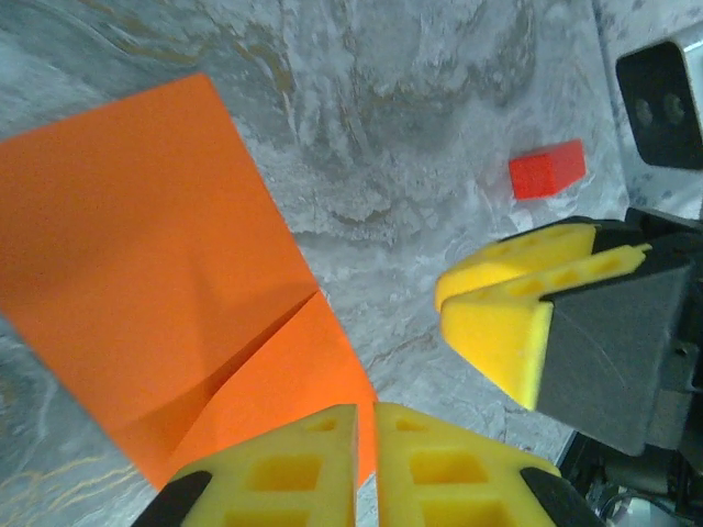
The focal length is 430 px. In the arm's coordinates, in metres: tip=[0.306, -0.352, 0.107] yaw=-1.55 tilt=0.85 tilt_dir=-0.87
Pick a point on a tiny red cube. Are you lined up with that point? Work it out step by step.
Tiny red cube: pixel (545, 169)
Going straight down, the gripper lands at: (200, 365)
Offset right in the image ≈ 0.225 m
Offset up in the image ≈ 0.108 m
Image right, in the arm's axes = (cos(yaw), sin(yaw)) = (cos(-1.55), sin(-1.55)) = (0.021, -1.000)
Image up, in the arm's axes = (-sin(yaw), cos(yaw)) = (1.000, 0.021)
Move = offset right × image right + offset up × image up = 0.225 × (0.021, -1.000) + 0.108 × (1.000, 0.021) = (0.113, -0.223) m
Goal = tip + move = (0.306, -0.352) + (0.113, -0.223) = (0.419, -0.575) m
Distance to move = √(0.113² + (-0.223)²) = 0.250 m
Lined up (within 0.02 m)? 0.250 ≥ 0.02, so no
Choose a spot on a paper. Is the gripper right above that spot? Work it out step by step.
Paper: pixel (142, 253)
Going straight down, the gripper lands at: (200, 365)
Offset right in the image ≈ -0.021 m
Offset up in the image ≈ 0.041 m
Image right, in the arm's axes = (cos(yaw), sin(yaw)) = (cos(-1.55), sin(-1.55)) = (0.021, -1.000)
Image up, in the arm's axes = (-sin(yaw), cos(yaw)) = (1.000, 0.021)
Move = offset right × image right + offset up × image up = -0.021 × (0.021, -1.000) + 0.041 × (1.000, 0.021) = (0.041, 0.022) m
Goal = tip + move = (0.306, -0.352) + (0.041, 0.022) = (0.347, -0.330) m
Distance to move = √(0.041² + 0.022²) = 0.047 m
Lined up (within 0.02 m)? 0.047 ≥ 0.02, so no
